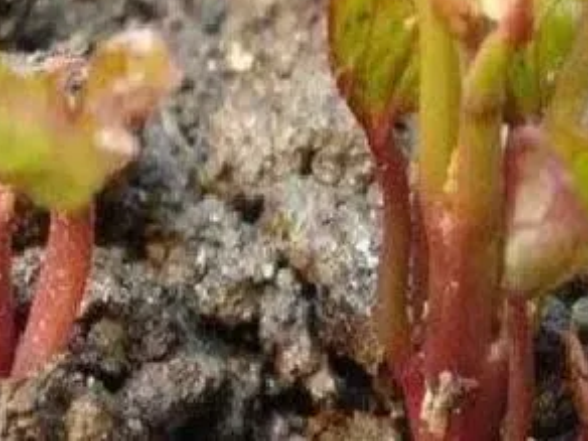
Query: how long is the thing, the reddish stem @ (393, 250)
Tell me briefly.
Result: I'd say 23mm.
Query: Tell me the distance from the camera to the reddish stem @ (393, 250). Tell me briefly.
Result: About 302mm from the camera.
